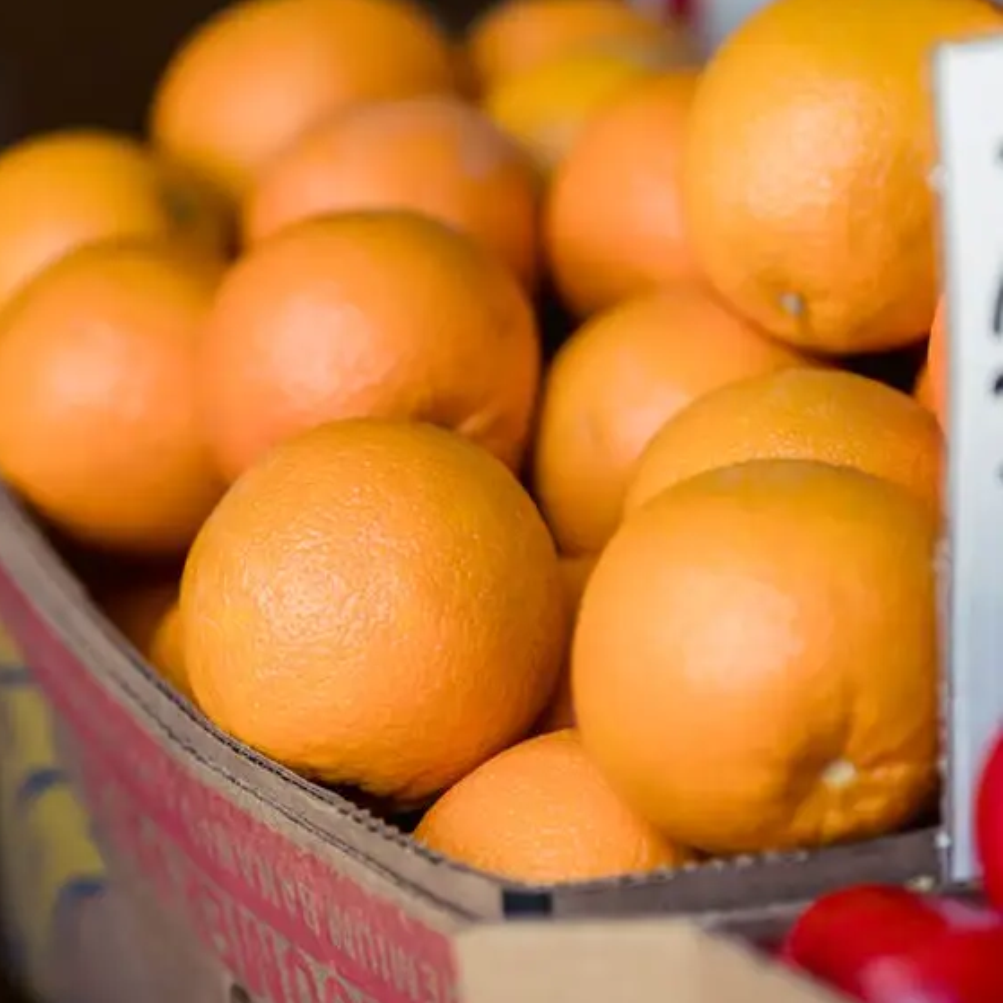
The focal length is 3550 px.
- How far does the orange at (765, 659) lie from the point of view of this shot? Round it.
- 68 cm.
- How far does the spot at pixel (332, 637) lie from the point of view of this shot? Round it.
- 74 cm.
- How far does the spot at pixel (566, 799) lie from the point of view of this shot? Round it.
- 72 cm.
- How far does the spot at pixel (56, 218) lie from the point of view of this shot? Round it.
- 96 cm.
- How far does the spot at pixel (374, 156) lie from the point of view of this shot? Round it.
- 90 cm.
- What's the length of the vector from the orange at (765, 659) to the spot at pixel (56, 218)? Round it.
- 34 cm.
